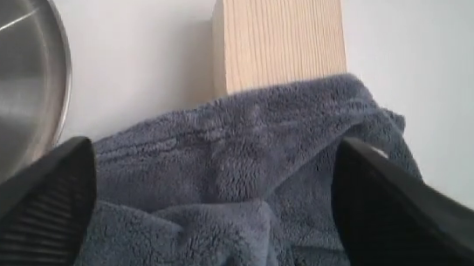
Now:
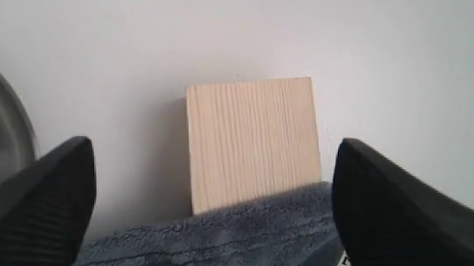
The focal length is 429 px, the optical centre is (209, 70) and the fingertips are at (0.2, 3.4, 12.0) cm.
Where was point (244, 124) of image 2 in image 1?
[276, 17]
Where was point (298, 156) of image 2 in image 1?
[325, 51]
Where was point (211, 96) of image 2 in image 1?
out of view
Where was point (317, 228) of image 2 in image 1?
[343, 110]
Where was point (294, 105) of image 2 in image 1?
[322, 5]
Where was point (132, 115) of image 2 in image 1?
[157, 33]
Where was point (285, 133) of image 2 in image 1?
[313, 29]
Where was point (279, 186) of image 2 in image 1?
[307, 74]
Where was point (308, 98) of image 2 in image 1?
[335, 0]
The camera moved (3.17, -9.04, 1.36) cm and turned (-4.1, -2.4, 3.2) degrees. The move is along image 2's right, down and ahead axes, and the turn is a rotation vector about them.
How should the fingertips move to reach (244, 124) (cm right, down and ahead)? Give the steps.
In image 1: (276, 17)
Lens distortion: small
With the camera's turn undone = (276, 17) rotated by (4.1, 2.4, -3.2) degrees = (291, -19)
Disparity in y = -19 - 124 = -143 px
Pixels from centre = -19 - 70 = -89 px
Depth = (focal length * move down - pixels from centre * move ahead) / disparity = (429 * (-9.04) - (-89) * 1.36) / (-143) = (-3878.16 - (-121.04)) / (-143) = -3757.12 / (-143) = 26.3 cm
Right of the camera = (x - centre x) * depth / focal length = (244 - 209) * 26.3 / 429 = 2.1 cm
Down from the camera = (y - centre y) * depth / focal length = (124 - 70) * 26.3 / 429 = 3.3 cm
From the fingertips = (right, down, depth) - fingertips = (2.1, 3.3, 26.3) - (0.2, 3.4, 12.0) = (1.9, -0.1, 14.3) cm
Between the fingers? no
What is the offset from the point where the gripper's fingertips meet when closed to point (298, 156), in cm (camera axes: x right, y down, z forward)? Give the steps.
In image 1: (325, 51)
Lens distortion: small
With the camera's turn undone = (325, 51) rotated by (4.1, 2.4, -3.2) degrees = (343, 13)
Disparity in y = 13 - 156 = -143 px
Pixels from centre = 13 - 70 = -57 px
Depth = (focal length * move down - pixels from centre * move ahead) / disparity = (429 * (-9.04) - (-57) * 1.36) / (-143) = (-3878.16 - (-77.52)) / (-143) = -3800.64 / (-143) = 26.6 cm
Right of the camera = (x - centre x) * depth / focal length = (298 - 209) * 26.6 / 429 = 5.5 cm
Down from the camera = (y - centre y) * depth / focal length = (156 - 70) * 26.6 / 429 = 5.3 cm
From the fingertips = (right, down, depth) - fingertips = (5.5, 5.3, 26.6) - (0.2, 3.4, 12.0) = (5.3, 1.9, 14.6) cm
Between the fingers? no
